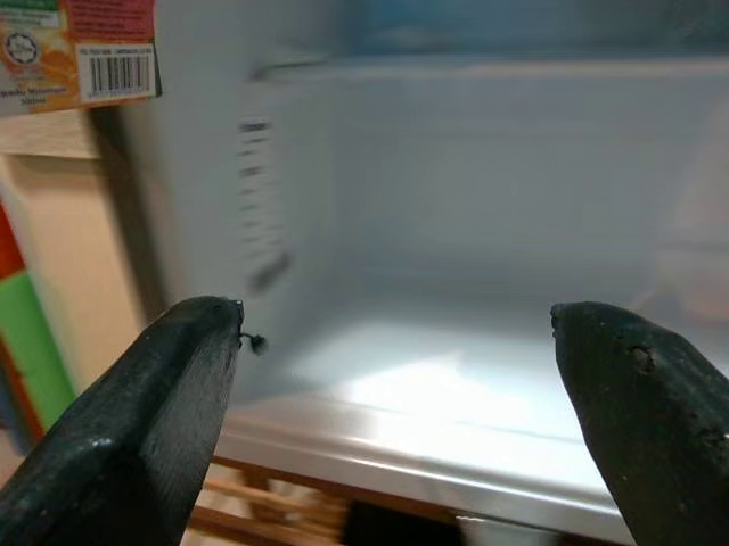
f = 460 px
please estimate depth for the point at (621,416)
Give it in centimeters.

around 7.6 centimeters

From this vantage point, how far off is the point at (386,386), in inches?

around 11.6 inches

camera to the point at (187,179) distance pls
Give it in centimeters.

around 23.4 centimeters

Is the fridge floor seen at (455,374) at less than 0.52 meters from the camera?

yep

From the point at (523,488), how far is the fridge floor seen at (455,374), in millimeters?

around 83 millimeters

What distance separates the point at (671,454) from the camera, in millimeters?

around 64 millimeters

